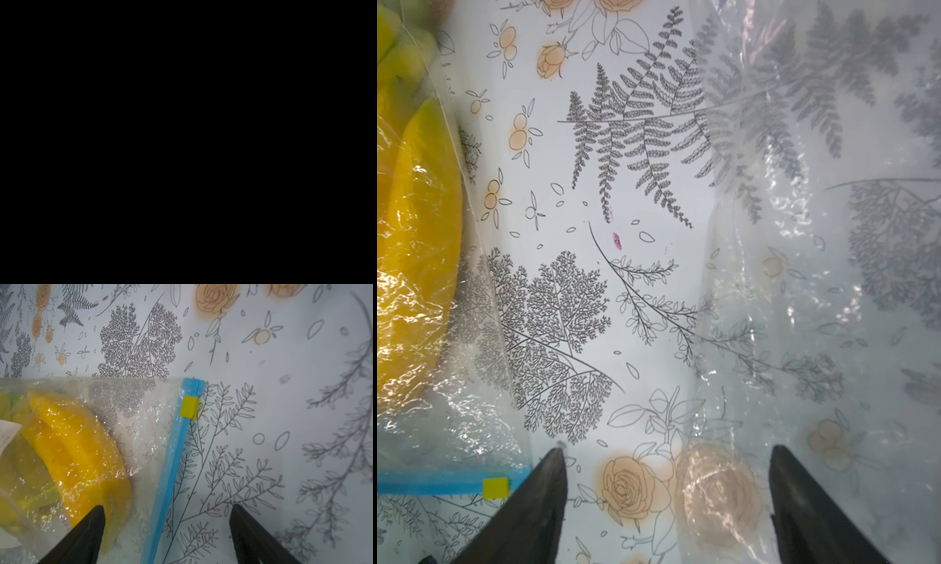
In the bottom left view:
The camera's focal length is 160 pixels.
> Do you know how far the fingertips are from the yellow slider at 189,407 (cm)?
6.3
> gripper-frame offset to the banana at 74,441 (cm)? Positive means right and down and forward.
(-6.9, -2.2, +3.9)
